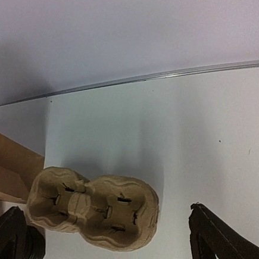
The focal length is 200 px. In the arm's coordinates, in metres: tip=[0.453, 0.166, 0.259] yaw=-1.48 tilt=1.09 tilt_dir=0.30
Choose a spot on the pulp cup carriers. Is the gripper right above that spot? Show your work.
Pulp cup carriers: pixel (95, 208)
Where the gripper would land: (164, 228)
Error right in the picture ≈ -0.088 m
Error up in the picture ≈ 0.034 m
Picture right, in the arm's axes = (cos(yaw), sin(yaw)) = (cos(-1.48), sin(-1.48)) = (0.091, -0.996)
Picture up, in the arm's axes = (-sin(yaw), cos(yaw)) = (0.996, 0.091)
Move = error right * picture right + error up * picture up = -0.088 * (0.091, -0.996) + 0.034 * (0.996, 0.091) = (0.026, 0.091) m
Target = tip + move = (0.453, 0.166) + (0.026, 0.091) = (0.479, 0.257) m
Distance to move = sqrt(0.026^2 + 0.091^2) = 0.095 m
Lined up (within 0.02 m)? 0.095 >= 0.02, so no
